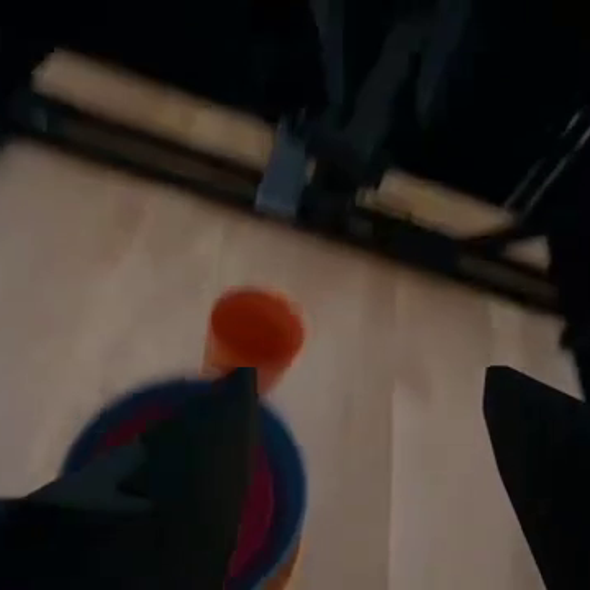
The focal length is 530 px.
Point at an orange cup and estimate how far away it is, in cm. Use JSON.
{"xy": [256, 330], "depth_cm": 39.9}
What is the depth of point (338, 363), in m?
0.512
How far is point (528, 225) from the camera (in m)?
0.733
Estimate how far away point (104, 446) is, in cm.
31.9
